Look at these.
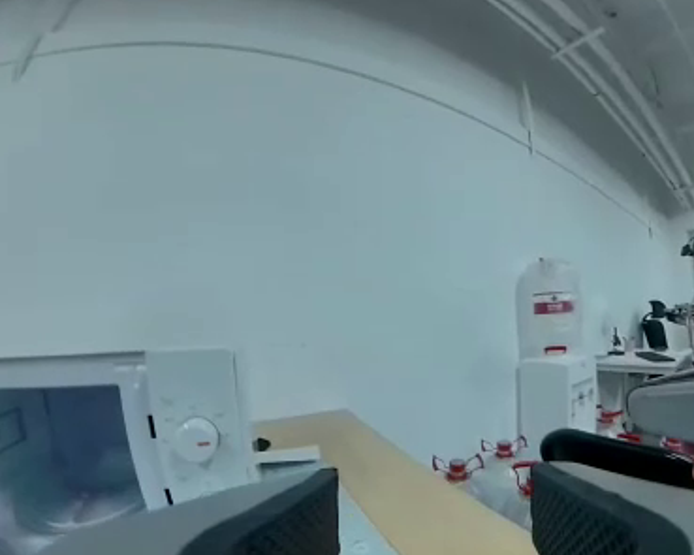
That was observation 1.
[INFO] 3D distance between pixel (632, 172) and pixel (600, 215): 1.66 m
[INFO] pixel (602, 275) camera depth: 1.62 m
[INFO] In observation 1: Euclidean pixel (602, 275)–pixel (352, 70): 2.15 m
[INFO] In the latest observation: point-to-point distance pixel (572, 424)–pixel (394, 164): 1.37 m
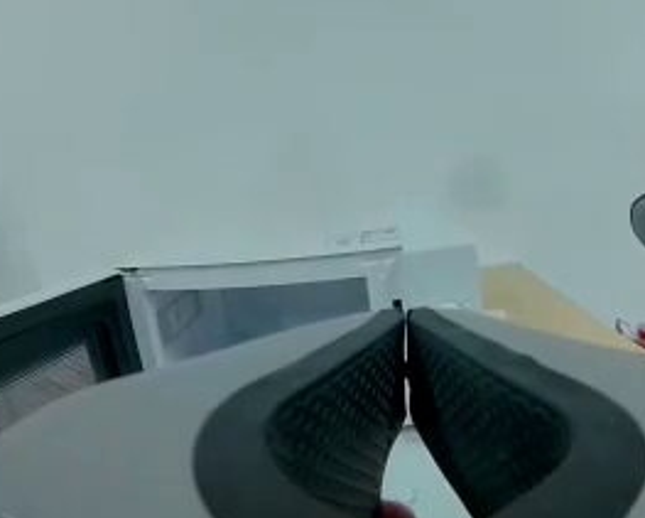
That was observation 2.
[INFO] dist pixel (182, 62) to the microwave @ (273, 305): 0.78 m
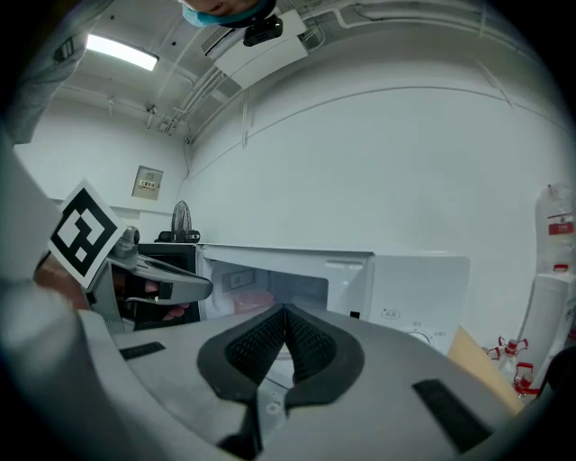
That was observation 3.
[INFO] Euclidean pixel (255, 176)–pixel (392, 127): 1.08 m
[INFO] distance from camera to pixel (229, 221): 1.26 m
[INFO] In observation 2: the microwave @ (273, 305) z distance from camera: 0.74 m
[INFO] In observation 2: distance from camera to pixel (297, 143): 1.02 m
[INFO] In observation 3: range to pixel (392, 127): 0.58 m
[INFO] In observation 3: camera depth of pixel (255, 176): 1.12 m
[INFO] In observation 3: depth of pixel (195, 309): 0.26 m
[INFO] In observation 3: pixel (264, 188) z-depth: 1.06 m
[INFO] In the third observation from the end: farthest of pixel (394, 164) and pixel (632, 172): pixel (632, 172)
